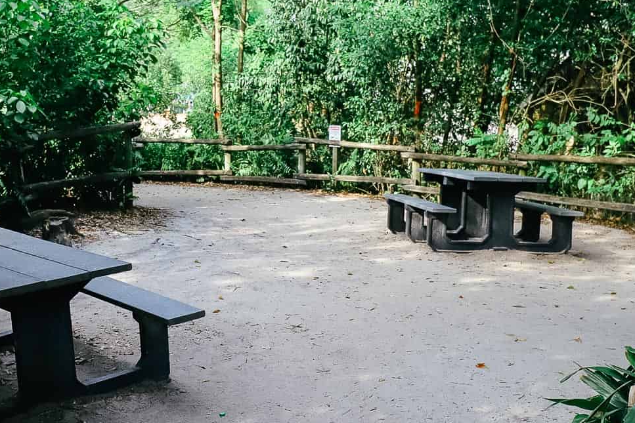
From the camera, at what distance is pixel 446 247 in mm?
9103

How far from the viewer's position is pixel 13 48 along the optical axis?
7.41 m

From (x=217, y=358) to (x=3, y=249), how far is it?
4.89ft

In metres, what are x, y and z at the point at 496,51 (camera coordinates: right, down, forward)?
(2.61, -2.36, 12.93)

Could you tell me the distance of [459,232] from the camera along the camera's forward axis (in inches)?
375

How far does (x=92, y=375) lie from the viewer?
479 cm

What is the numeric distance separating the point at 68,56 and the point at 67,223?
2.04m

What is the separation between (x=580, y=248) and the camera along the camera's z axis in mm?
9272

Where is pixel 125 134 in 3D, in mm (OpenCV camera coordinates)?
(-2639, -1070, 11515)

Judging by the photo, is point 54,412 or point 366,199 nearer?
point 54,412

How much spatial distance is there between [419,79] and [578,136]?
302 centimetres

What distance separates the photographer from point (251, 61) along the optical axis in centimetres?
1686

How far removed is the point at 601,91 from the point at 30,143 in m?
7.58

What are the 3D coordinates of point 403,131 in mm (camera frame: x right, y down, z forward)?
(1400, -1323, 14315)

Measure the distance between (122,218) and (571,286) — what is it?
5926 millimetres

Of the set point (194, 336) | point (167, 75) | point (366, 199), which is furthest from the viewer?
point (167, 75)

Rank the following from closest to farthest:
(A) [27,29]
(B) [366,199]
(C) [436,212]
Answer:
(A) [27,29] → (C) [436,212] → (B) [366,199]

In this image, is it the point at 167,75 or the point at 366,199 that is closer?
the point at 366,199

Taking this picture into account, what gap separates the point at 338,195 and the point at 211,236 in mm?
5026

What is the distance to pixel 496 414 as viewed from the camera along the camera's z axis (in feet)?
14.4

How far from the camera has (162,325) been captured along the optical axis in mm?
4659

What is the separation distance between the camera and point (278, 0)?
1612 centimetres

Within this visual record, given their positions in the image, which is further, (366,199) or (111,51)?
(366,199)
